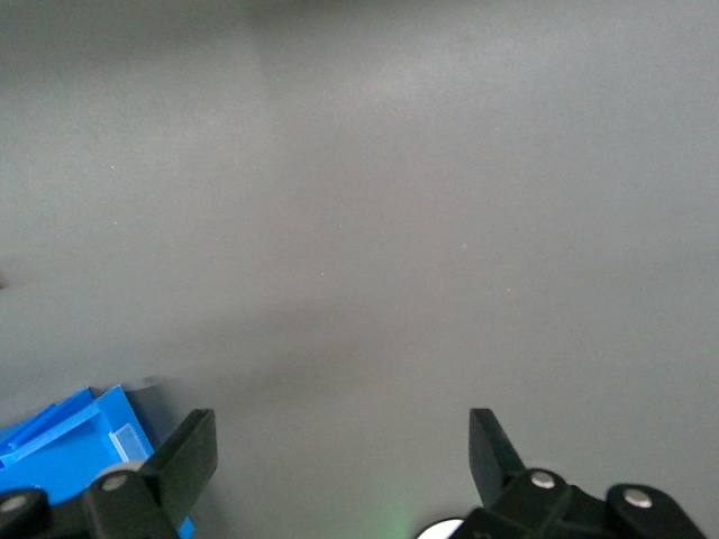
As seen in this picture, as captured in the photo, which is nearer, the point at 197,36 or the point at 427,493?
the point at 197,36

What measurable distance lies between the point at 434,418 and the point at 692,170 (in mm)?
480

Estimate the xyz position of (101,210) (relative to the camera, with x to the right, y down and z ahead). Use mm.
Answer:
(-333, -78, 551)

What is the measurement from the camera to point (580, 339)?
611 millimetres

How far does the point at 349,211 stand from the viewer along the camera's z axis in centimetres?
56.0

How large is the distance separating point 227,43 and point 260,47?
3.8cm

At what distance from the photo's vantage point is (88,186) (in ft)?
1.78

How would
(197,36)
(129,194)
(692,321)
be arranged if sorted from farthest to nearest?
(692,321) > (129,194) > (197,36)

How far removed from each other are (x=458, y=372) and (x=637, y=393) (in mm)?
271

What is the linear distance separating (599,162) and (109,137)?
2.021 feet

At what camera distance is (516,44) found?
0.52 m

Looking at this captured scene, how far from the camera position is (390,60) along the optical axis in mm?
519

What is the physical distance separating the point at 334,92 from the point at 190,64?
17.4 centimetres

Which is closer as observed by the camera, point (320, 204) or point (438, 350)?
point (320, 204)

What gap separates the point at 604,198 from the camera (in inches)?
22.22

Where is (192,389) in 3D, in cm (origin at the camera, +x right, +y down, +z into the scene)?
(-24.0, 16.7, 61.2)

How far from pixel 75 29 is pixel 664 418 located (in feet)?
3.10

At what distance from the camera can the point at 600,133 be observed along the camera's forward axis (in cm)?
54.5

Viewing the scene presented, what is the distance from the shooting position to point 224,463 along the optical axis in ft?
2.11

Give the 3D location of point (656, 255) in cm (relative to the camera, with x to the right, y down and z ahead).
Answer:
(39.9, -2.1, 58.5)

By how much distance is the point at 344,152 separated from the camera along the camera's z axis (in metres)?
0.54

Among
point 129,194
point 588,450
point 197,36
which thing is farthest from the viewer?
point 588,450

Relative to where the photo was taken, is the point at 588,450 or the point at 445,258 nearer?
the point at 445,258
